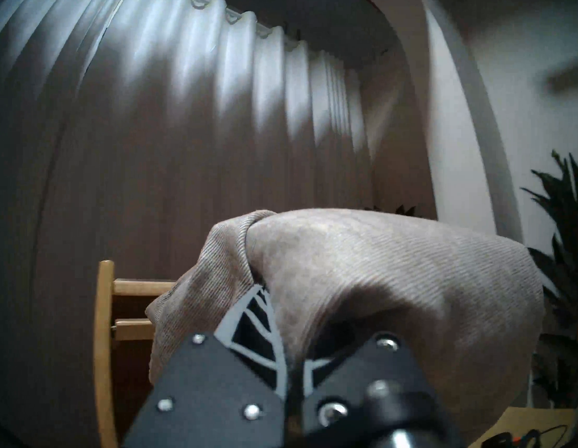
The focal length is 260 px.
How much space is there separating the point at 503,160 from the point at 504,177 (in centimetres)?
16.1

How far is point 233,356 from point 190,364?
0.012m

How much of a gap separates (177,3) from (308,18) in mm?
1119

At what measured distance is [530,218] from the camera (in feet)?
3.508

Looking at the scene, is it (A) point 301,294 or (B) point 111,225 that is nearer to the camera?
(A) point 301,294

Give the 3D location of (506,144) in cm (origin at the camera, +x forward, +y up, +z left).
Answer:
(120.1, 43.7, -120.1)

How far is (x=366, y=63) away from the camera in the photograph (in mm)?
2182

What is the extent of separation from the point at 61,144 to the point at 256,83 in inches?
43.43

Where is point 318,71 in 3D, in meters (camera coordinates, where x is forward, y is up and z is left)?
(1.849, 1.171, -0.224)

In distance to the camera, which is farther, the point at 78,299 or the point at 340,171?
the point at 340,171

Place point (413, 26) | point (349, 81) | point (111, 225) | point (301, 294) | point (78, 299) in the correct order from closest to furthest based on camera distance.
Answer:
point (301, 294) < point (78, 299) < point (111, 225) < point (413, 26) < point (349, 81)

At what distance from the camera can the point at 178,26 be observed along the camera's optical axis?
1.238 meters

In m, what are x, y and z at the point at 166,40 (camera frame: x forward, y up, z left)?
(1.189, 0.960, 0.653)

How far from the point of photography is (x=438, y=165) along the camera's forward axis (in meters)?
0.983

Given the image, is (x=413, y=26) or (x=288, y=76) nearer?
(x=413, y=26)

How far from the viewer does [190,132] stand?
1.182 m

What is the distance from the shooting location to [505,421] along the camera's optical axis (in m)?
0.439

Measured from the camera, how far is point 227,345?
7.8 cm

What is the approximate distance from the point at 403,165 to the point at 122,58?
1.812m

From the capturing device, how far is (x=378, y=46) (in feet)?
6.951

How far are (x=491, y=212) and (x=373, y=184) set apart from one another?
3.819ft

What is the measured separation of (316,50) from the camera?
6.434 ft

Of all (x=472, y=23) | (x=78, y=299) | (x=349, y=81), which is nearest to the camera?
(x=78, y=299)
